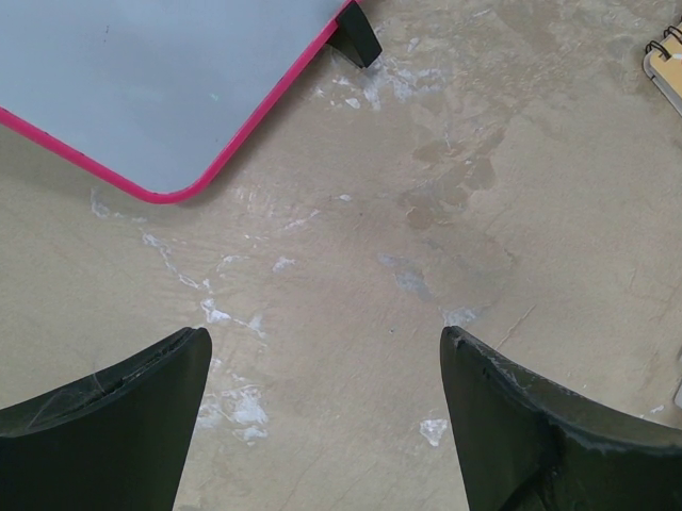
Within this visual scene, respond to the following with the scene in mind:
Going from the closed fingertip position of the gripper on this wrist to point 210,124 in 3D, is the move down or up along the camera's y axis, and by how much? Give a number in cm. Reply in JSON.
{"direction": "up", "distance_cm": 8.9}

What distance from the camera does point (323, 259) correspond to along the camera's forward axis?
26.3cm

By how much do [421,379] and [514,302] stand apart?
7.1 centimetres

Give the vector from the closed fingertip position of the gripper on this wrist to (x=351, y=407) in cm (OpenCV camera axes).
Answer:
(1.2, 6.3, 12.1)

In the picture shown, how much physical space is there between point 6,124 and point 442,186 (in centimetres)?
20.5

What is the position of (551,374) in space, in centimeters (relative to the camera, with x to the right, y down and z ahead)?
(12.6, 7.1, 27.0)

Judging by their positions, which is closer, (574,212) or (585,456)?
(585,456)

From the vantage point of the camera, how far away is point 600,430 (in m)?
0.066

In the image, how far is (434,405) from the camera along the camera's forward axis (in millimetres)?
270

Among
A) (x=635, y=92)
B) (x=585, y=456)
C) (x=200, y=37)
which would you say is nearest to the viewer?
(x=585, y=456)

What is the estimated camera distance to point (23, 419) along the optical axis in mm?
72

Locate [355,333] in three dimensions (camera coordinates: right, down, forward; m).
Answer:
(0.008, 0.045, 0.266)

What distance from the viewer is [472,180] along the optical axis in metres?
0.261

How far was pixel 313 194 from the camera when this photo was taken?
0.852 feet

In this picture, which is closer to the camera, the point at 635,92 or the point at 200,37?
the point at 200,37

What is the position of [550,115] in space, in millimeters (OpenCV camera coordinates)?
(119, -80, 259)

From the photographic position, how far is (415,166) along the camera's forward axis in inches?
10.22

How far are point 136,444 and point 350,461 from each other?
201mm

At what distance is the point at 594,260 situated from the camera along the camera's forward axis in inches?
10.45

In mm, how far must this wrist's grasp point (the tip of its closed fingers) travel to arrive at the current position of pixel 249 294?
124

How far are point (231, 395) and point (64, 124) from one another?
165mm

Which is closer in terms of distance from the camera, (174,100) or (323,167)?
(174,100)

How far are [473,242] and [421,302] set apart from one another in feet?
0.151

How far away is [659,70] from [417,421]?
240mm

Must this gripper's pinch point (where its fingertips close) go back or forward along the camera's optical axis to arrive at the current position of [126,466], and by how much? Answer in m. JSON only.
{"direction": "back", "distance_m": 0.057}

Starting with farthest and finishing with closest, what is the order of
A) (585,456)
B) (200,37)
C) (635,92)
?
(635,92) → (200,37) → (585,456)

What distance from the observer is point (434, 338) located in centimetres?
26.7
